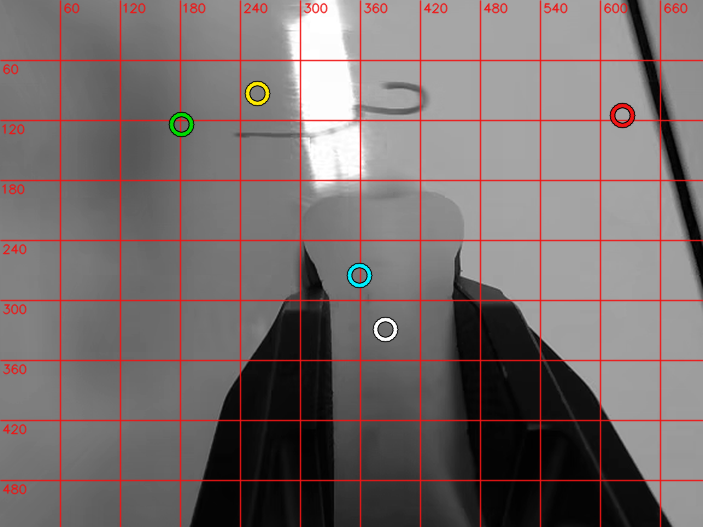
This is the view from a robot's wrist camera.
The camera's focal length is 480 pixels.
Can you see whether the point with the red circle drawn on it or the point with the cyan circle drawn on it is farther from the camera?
Looks like the point with the red circle drawn on it.
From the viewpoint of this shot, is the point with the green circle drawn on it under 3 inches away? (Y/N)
N
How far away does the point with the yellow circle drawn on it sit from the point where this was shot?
It's about 4.8 inches away.
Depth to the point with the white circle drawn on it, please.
That's 3.4 inches.
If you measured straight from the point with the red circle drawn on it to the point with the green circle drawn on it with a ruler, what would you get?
Just about 4.8 inches.
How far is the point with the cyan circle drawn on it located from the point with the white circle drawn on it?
0.5 inches or so.
